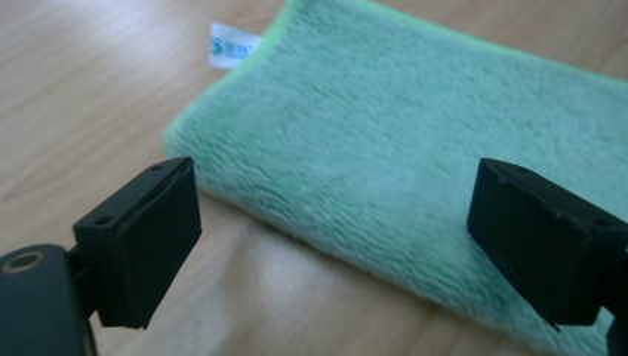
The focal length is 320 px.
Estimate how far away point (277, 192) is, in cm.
11.6
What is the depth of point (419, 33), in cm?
16.7
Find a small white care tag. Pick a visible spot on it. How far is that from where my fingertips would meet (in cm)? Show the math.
Where the fingertips would meet: pixel (342, 183), depth ~ 11.2 cm
Small white care tag: pixel (236, 42), depth ~ 17.5 cm
Ahead = object depth - fingertip depth = 17.5 - 11.2 = 6.3 cm
Right of the fingertips ~ -5.2 cm
Down from the fingertips ~ -7.6 cm
Total distance = sqrt(ahead**2 + right**2 + down**2) = sqrt(6.3**2 + (-5.2)**2 + (-7.6)**2) = 11.2 cm
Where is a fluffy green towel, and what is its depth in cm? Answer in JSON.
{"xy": [336, 137], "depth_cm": 13.1}
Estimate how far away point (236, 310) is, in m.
0.115
